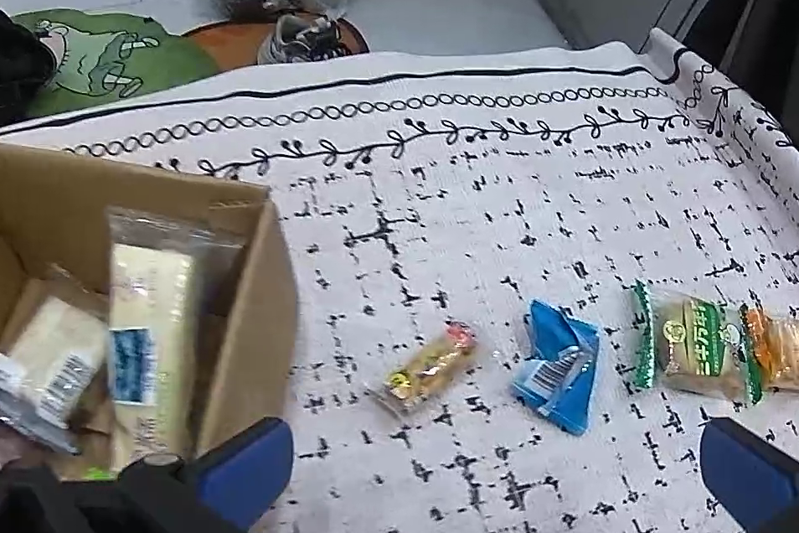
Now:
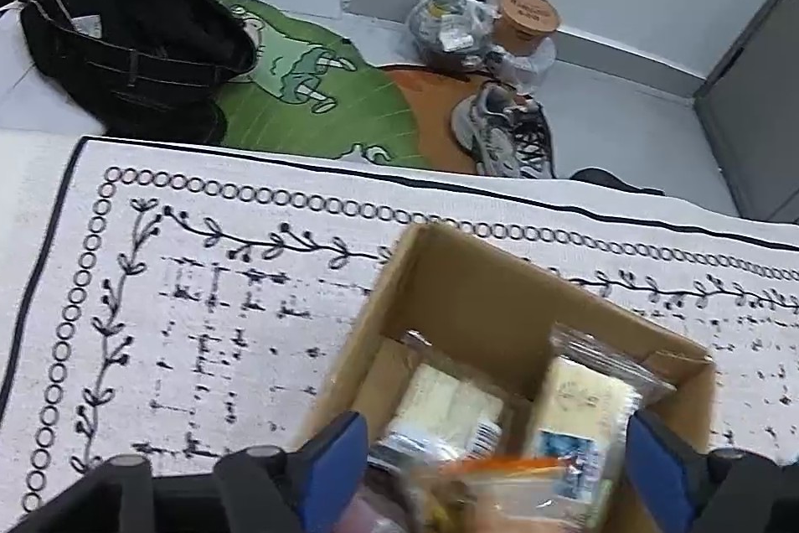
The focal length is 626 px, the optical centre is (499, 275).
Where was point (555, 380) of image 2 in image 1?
[114, 271]
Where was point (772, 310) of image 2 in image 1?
[504, 140]
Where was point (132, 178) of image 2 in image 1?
out of view
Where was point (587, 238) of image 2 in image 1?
[247, 118]
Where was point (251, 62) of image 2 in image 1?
[54, 68]
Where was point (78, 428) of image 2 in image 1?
out of view
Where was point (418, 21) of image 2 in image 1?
out of view
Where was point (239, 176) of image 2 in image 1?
out of view
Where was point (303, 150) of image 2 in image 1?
hidden
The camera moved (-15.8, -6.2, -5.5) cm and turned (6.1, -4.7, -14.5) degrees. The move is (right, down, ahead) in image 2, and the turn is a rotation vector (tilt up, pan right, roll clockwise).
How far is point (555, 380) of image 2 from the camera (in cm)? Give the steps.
Match in image 1: (114, 271)
Lens distortion: too large to triangulate
Estimated depth ≈ 28.1 cm
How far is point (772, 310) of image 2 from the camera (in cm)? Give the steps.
Match in image 1: (504, 140)
Lens distortion: too large to triangulate
Estimated depth ≈ 44.6 cm
